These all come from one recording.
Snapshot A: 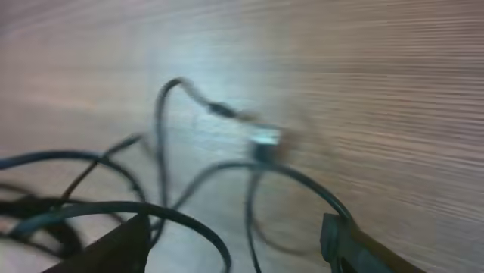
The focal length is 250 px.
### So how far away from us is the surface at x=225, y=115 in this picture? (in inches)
8.1

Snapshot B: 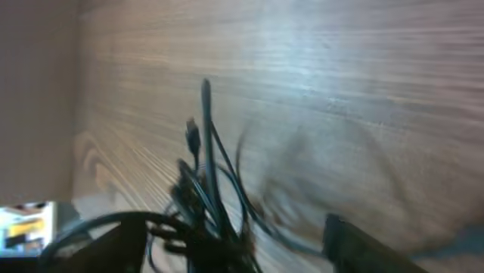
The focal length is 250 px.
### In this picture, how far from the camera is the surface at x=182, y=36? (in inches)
11.4

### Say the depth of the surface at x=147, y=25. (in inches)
13.8

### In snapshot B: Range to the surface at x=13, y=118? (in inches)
22.6

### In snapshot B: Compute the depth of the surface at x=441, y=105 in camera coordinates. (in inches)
4.9

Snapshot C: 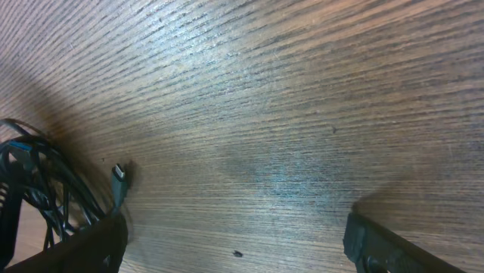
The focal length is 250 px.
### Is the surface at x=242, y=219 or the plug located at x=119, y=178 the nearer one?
surface at x=242, y=219

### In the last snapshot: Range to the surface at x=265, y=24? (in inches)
3.1

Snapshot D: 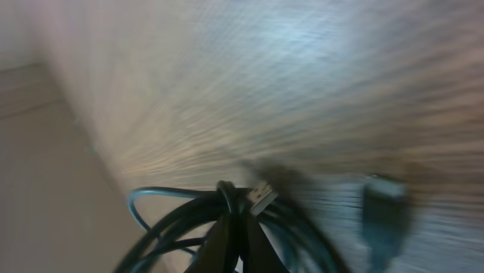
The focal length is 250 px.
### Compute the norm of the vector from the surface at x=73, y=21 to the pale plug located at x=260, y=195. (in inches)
9.9

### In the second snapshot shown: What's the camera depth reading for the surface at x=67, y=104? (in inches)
25.0

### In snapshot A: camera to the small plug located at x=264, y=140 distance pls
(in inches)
7.4

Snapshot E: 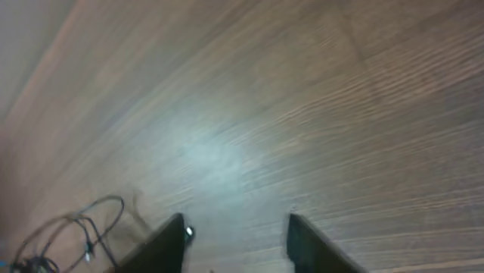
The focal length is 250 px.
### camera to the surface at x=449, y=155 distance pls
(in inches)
6.9

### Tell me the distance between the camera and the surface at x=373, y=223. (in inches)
8.0

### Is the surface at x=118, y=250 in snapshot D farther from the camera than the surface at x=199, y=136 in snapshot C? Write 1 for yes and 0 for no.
1

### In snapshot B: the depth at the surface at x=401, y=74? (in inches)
5.4

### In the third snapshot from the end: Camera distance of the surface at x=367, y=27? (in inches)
2.7

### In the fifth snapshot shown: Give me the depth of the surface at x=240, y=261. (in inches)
11.0

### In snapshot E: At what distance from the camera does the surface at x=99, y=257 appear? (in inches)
17.2

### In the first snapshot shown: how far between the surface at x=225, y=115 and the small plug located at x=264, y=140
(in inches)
1.6

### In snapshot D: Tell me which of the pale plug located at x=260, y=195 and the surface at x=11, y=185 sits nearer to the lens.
pale plug located at x=260, y=195

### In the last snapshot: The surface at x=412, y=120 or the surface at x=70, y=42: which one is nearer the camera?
surface at x=412, y=120

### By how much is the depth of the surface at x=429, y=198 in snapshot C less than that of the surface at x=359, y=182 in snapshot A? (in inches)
3.1

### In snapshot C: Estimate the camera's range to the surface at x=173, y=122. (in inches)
4.6

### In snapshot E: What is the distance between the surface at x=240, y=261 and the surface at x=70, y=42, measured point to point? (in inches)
18.1

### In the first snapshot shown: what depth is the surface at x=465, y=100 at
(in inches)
5.4

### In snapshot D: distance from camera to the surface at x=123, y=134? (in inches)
11.8

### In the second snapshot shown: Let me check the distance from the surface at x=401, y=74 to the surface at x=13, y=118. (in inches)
30.0

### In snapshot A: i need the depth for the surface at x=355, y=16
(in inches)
6.4

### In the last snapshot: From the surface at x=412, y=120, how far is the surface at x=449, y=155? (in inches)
1.3

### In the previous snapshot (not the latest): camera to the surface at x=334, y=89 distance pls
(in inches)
2.8

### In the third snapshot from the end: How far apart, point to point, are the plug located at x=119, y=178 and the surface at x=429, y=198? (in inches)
6.4

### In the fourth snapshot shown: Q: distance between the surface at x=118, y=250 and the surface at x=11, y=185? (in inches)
12.1

